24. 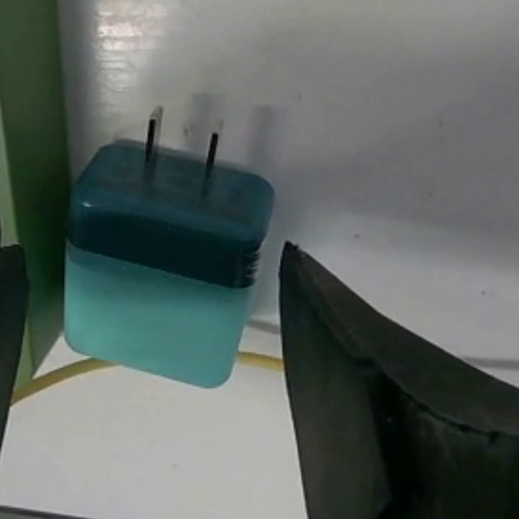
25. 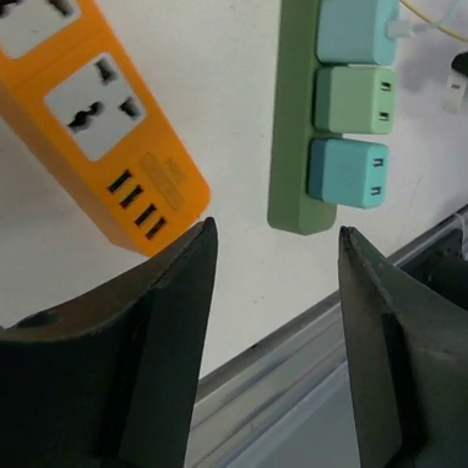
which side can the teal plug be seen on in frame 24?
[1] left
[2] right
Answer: [1] left
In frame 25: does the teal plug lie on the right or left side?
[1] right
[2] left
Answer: [1] right
